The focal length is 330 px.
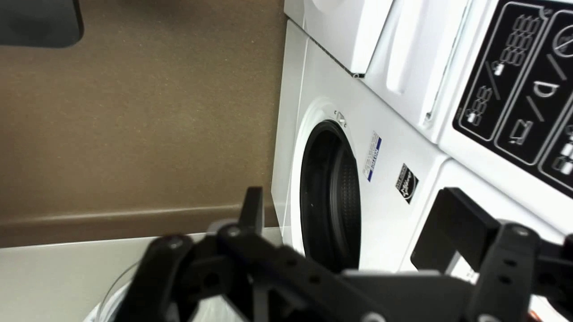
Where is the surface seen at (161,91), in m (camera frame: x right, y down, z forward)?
(-0.436, -0.244, 1.123)

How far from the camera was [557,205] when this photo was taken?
22.1 centimetres

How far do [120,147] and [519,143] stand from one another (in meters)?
1.241

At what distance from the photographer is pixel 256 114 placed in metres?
1.251

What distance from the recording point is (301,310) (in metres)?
0.080

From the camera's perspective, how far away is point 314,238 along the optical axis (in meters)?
0.984

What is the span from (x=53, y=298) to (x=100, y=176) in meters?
0.441

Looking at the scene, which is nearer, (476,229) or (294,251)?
(294,251)

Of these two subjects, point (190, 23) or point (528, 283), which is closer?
point (528, 283)

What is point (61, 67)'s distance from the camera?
1.010 meters

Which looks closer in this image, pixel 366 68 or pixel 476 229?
pixel 476 229

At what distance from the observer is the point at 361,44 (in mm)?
429

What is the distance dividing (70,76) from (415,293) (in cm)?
122.3

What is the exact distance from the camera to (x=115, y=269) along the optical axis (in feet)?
4.109

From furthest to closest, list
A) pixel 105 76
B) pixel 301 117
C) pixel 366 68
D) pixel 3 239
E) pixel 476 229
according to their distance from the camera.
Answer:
pixel 3 239
pixel 105 76
pixel 301 117
pixel 366 68
pixel 476 229

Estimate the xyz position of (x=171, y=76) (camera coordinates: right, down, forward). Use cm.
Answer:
(-39.8, -28.9, 110.5)

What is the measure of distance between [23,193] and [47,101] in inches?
15.95

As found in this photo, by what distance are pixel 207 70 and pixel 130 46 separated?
0.243 m

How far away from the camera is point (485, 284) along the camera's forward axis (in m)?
0.083

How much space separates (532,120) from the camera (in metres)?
0.235

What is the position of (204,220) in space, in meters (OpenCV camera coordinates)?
(-0.381, 0.263, 1.471)

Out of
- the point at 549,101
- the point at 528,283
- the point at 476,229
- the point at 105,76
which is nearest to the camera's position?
the point at 528,283

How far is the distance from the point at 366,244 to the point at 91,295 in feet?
3.521
